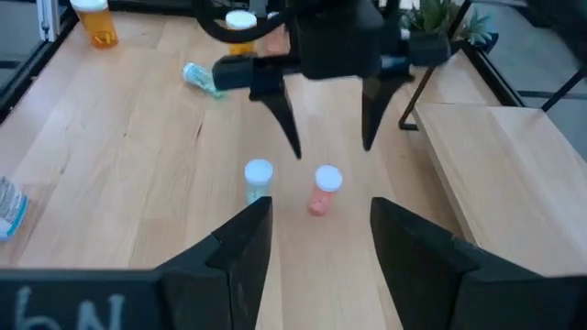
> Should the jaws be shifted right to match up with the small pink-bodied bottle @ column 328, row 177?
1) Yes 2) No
1) Yes
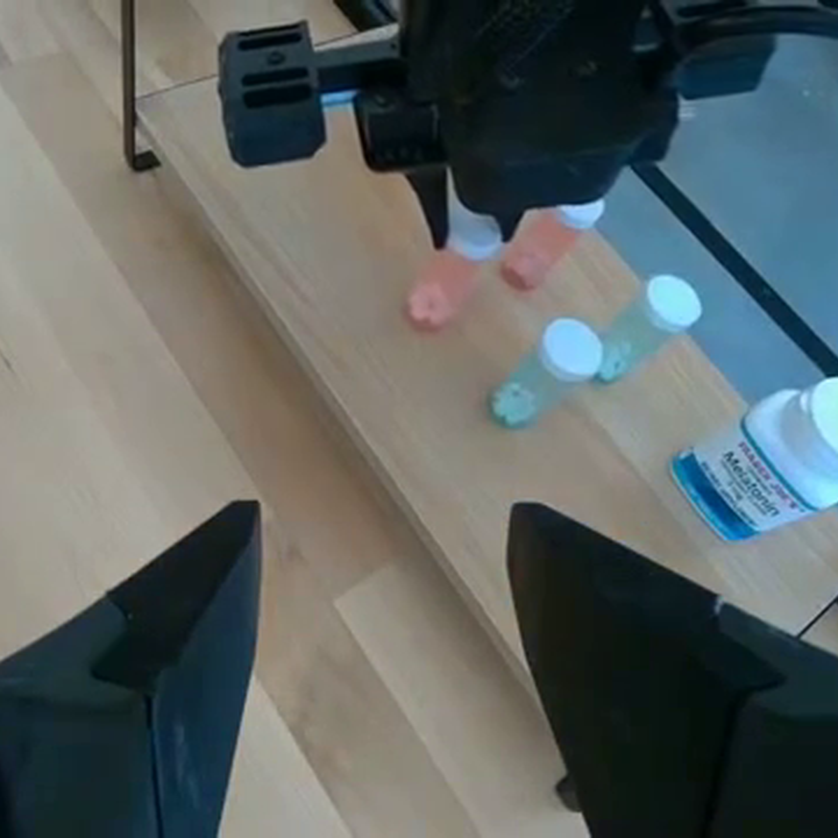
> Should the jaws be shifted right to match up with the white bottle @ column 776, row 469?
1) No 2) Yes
2) Yes
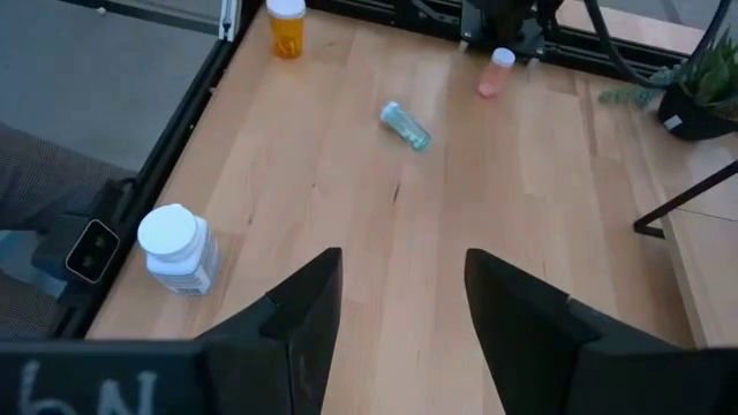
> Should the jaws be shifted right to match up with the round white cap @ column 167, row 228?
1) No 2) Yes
1) No
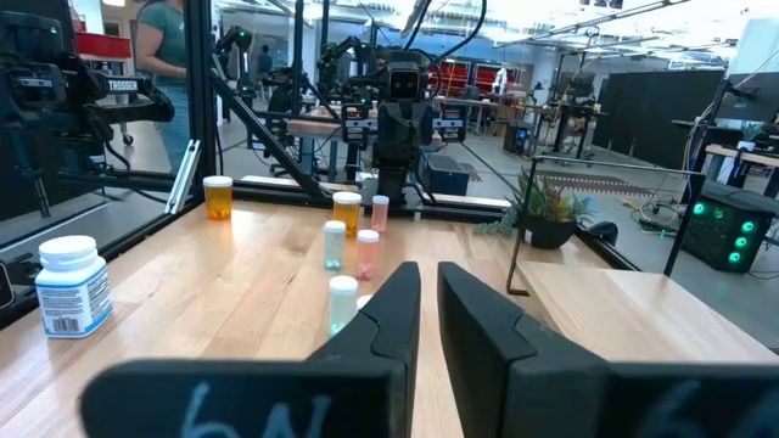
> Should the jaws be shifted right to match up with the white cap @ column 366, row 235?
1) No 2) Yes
1) No
